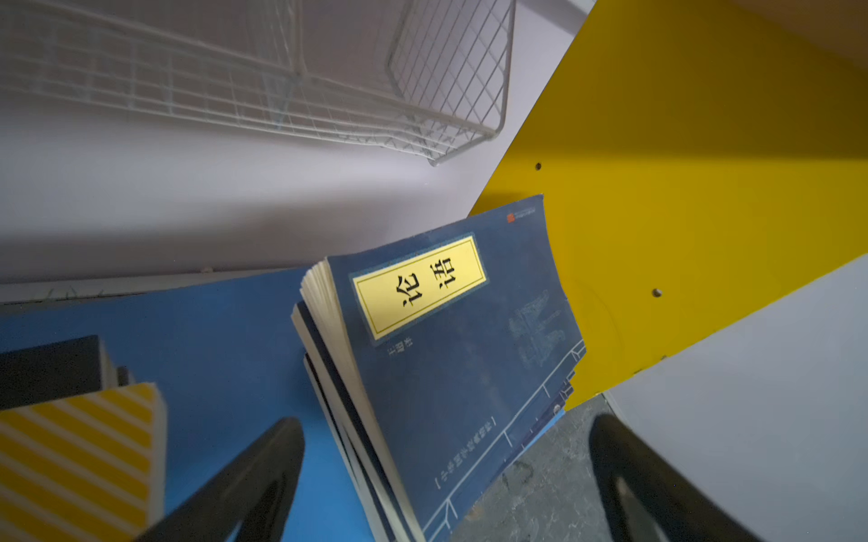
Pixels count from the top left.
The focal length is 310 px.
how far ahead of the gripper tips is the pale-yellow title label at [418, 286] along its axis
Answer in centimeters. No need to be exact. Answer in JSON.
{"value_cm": 8}
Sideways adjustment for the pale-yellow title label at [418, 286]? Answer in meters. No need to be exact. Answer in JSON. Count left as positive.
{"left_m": 0.01}
